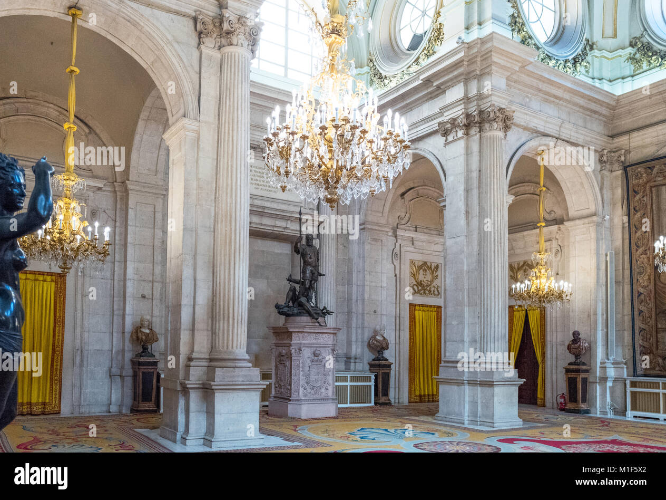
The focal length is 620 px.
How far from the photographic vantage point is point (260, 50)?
1476 centimetres

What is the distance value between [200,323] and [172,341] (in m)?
0.54

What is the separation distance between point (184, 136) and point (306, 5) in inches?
311

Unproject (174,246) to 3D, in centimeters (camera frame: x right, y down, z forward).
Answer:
(-217, -5, 841)

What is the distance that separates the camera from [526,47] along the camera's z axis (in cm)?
1157

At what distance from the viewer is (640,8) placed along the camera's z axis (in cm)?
1362

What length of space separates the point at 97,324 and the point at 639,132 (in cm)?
1200

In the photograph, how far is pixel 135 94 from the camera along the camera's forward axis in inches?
443

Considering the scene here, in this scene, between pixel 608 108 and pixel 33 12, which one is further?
pixel 608 108

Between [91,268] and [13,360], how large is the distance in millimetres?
9071

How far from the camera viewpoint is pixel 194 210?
821 centimetres

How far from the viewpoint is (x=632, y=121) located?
44.7 feet

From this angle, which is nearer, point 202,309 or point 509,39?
point 202,309

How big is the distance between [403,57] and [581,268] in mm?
6236

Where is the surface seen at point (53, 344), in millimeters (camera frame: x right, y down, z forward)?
(-5256, 1769, 11579)

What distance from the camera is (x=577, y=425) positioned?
1106cm

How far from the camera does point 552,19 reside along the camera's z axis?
13.8 meters

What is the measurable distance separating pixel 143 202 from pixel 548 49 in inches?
356

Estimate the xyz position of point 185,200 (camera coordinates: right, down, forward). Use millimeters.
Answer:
(-1961, -661, 8179)

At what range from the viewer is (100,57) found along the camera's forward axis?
1051 cm
